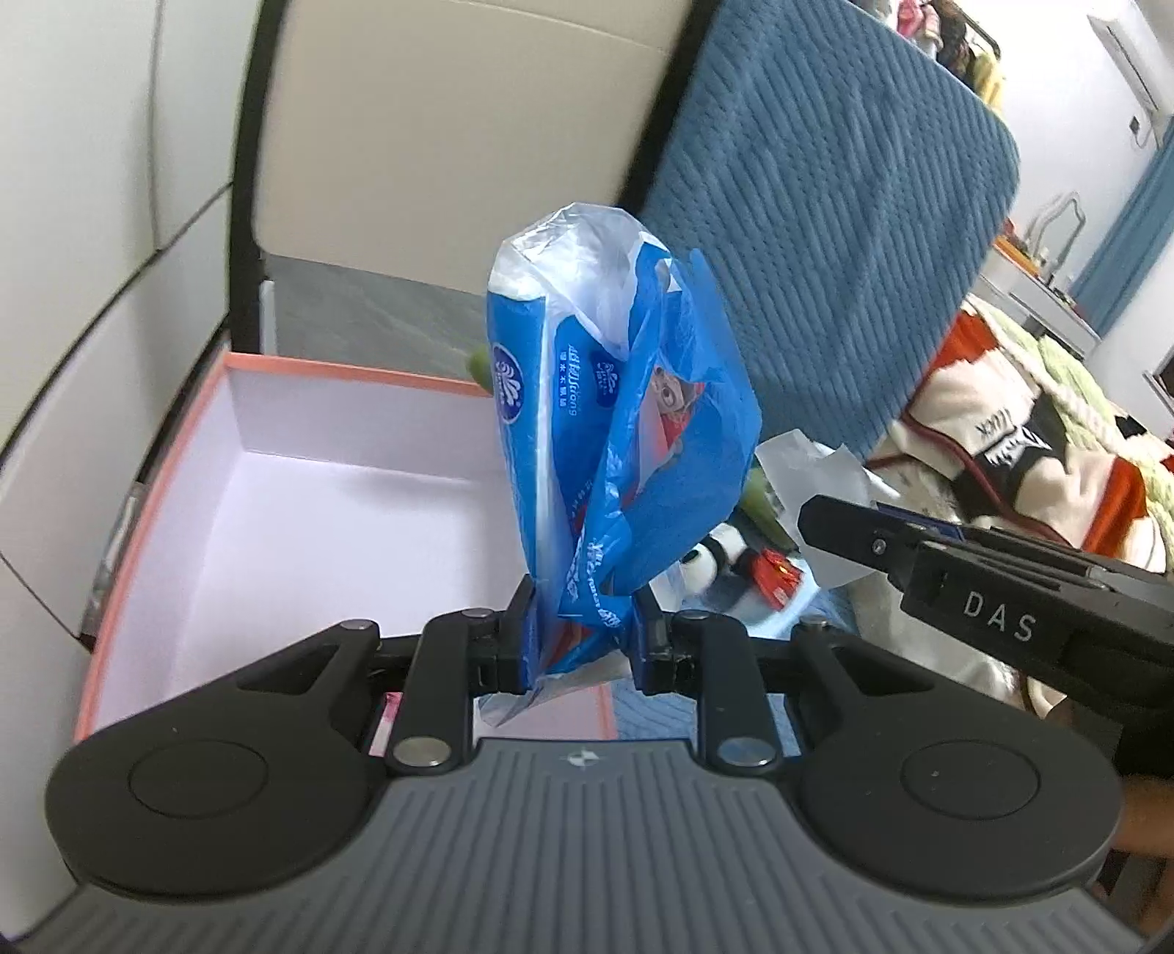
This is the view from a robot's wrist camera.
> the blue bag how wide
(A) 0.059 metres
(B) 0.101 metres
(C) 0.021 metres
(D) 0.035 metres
A
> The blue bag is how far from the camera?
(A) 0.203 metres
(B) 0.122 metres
B
